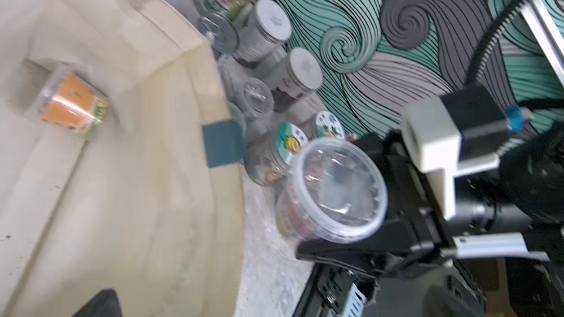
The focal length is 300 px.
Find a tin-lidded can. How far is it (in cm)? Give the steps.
Location: (266, 32)
Edges: (244, 26), (281, 45)
Span in the image = √((281 - 244)² + (45 - 26)²) = 42 px
Actual span ≈ 7.4 cm
Distance from the camera = focal length · actual span / span in the image = 300 · 7.4 / 42 = 52.9 cm
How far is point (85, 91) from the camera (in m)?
0.34
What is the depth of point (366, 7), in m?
0.66
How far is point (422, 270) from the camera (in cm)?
23.5
